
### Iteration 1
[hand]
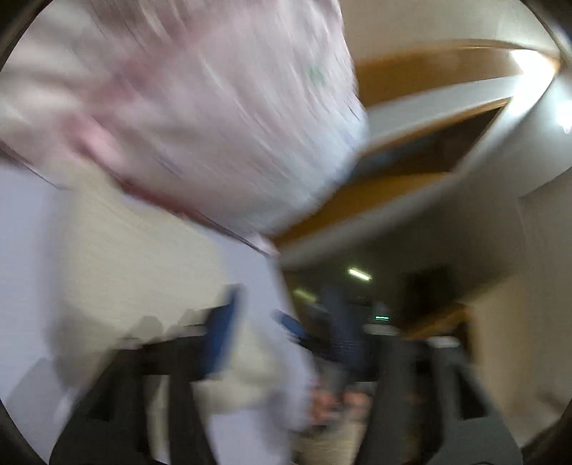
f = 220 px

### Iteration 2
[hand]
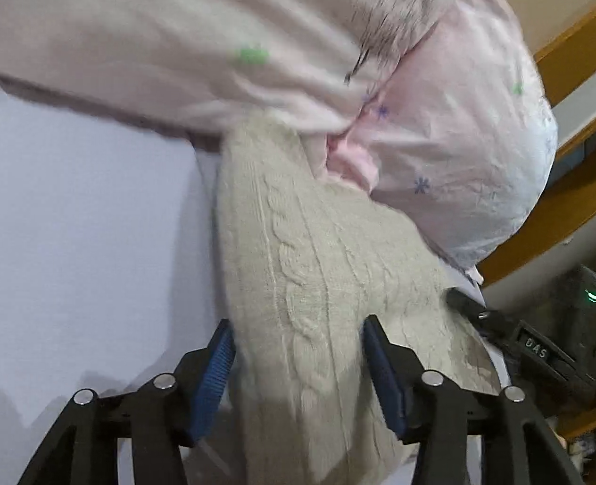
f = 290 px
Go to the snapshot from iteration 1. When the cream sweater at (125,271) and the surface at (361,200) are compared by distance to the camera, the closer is the cream sweater at (125,271).
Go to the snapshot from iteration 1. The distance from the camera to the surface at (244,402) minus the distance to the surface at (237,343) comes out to -7 centimetres.
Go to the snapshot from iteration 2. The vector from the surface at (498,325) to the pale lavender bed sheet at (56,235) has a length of 29 centimetres.
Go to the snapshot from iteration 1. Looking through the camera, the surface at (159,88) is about 15 centimetres away.
